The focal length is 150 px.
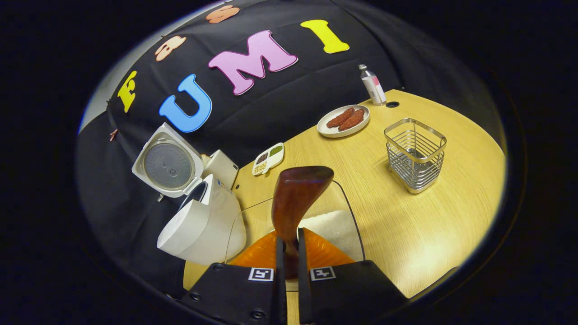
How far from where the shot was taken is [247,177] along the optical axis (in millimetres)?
609

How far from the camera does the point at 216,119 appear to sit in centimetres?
65.9

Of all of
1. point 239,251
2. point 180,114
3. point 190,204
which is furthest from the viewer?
point 180,114

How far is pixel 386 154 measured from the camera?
0.274 meters

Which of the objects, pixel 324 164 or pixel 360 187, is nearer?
pixel 360 187

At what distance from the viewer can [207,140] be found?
73.0 cm

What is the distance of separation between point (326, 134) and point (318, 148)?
5.9 centimetres

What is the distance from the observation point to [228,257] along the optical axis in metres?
0.258

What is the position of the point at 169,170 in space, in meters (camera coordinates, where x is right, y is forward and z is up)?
(-0.419, 0.372, -0.020)

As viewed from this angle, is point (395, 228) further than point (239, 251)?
No

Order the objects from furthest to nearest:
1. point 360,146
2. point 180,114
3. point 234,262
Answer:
1. point 180,114
2. point 360,146
3. point 234,262

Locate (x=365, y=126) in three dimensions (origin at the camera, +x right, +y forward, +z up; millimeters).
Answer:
(236, 396, 137)

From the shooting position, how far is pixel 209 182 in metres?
0.366

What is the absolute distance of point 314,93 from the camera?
1.997 ft

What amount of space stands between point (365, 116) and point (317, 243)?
0.477 metres

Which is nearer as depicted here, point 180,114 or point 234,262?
point 234,262

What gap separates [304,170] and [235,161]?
0.813 meters

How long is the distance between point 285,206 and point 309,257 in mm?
48

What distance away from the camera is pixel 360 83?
22.15 inches

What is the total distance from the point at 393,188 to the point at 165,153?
0.613m

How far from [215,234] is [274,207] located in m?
0.234

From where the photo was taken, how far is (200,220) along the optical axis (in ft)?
0.707

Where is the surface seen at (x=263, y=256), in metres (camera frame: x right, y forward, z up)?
(-0.019, 0.084, -0.075)
